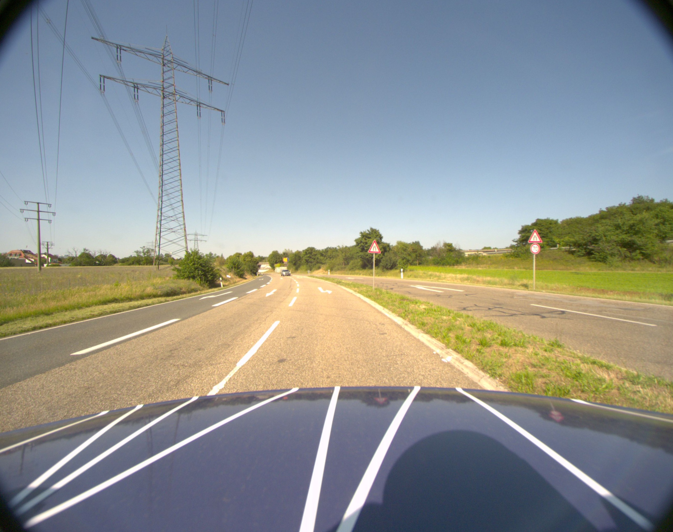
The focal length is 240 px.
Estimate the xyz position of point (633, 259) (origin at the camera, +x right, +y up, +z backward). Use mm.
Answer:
(45168, 1367, -36086)

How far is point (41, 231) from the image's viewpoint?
182ft

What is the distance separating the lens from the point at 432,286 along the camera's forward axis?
17.7 metres

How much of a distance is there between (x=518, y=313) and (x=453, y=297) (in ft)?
14.3

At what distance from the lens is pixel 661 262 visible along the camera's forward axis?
3145cm

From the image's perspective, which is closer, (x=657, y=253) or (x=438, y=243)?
(x=657, y=253)

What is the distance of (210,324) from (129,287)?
43.1 feet

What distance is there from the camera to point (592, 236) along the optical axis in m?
40.3

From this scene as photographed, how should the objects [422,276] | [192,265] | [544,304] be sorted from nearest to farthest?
[544,304], [192,265], [422,276]

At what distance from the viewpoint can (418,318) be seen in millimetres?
6516

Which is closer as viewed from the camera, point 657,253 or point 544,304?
point 544,304

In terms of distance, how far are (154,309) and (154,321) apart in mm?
3534

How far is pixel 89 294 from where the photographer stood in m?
14.0

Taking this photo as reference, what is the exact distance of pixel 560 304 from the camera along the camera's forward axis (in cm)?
899

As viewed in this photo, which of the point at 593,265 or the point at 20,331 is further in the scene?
the point at 593,265

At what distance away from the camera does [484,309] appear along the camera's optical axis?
837 centimetres

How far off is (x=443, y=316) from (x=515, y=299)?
6068mm

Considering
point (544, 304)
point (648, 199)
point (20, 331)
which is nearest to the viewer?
point (20, 331)

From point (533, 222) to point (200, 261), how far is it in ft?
321

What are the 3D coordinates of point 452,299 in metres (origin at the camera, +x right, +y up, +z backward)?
(5.28, -1.42, -10.88)

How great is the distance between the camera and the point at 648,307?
7.90 metres

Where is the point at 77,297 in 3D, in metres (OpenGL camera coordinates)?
(-13.79, -1.54, -12.51)

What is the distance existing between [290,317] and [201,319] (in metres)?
3.28
